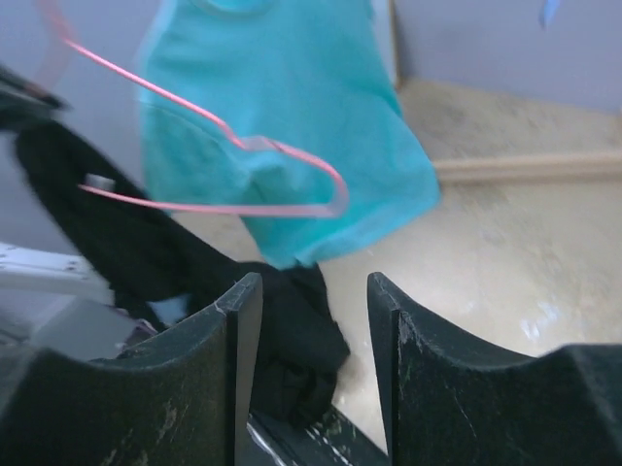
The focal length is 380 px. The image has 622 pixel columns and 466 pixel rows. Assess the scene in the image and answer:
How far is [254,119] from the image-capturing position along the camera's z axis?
1.726ft

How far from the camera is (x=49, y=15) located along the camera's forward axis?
2.116 ft

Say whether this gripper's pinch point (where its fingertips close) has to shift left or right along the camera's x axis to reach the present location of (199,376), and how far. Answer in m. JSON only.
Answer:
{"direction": "left", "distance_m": 0.021}

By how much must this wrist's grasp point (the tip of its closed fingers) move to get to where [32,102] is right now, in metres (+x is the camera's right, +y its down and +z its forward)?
(-0.234, -0.128, 0.162)

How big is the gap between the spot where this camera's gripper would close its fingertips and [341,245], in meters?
0.539

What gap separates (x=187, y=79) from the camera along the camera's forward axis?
1.412 feet

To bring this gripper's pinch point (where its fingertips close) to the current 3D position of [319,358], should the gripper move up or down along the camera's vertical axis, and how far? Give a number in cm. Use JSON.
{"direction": "down", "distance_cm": 14.9}

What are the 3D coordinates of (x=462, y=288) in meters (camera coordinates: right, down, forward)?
(0.219, 0.077, 0.576)

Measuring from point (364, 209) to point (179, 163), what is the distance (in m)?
0.373

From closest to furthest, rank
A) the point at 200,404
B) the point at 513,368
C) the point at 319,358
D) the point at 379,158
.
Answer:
the point at 513,368
the point at 200,404
the point at 319,358
the point at 379,158

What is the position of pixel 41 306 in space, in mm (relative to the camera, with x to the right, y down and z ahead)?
(-603, 149, 822)

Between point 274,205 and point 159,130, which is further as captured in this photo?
point 274,205

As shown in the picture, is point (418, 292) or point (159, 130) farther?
point (418, 292)

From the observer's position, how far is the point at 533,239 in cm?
58.6

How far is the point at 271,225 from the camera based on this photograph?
0.678m

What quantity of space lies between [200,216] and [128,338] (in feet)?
0.993

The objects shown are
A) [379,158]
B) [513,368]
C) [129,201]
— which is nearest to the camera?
[513,368]

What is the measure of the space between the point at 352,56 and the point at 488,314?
45.8cm

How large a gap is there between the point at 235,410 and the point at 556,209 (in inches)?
25.69

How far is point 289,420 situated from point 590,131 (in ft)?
2.319

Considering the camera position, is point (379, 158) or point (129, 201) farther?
point (379, 158)

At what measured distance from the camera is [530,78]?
29.50 inches

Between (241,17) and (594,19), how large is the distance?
0.568 metres

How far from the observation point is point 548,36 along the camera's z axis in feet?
2.211

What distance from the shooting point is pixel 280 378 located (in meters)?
0.534

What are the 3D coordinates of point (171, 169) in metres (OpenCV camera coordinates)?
(-0.175, -0.083, 0.456)

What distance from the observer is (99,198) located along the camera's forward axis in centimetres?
37.4
